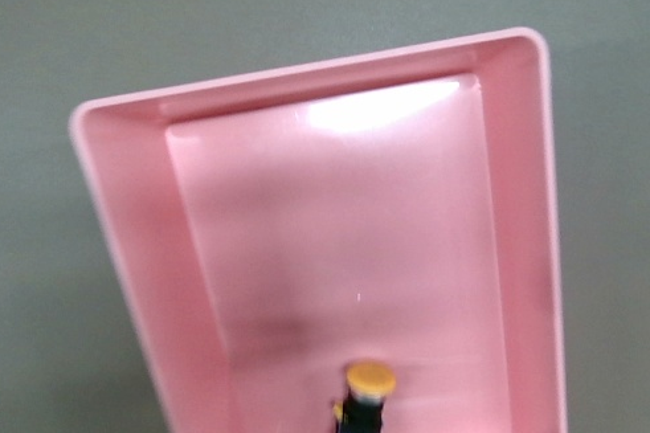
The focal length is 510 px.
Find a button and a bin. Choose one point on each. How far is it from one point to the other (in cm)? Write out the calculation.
Button: pixel (363, 412), depth: about 40.1 cm
Bin: pixel (532, 258), depth: about 32.3 cm
Difference in the image plane: about 15.9 cm
Depth difference = 40.1 - 32.3 = 7.8 cm
Straight-line distance = sqrt(difference in the image plane^2 + depth difference^2) = sqrt(15.9^2 + 7.8^2) = 17.7 cm
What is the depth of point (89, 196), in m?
0.36
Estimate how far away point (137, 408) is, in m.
0.42
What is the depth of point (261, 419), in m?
0.42
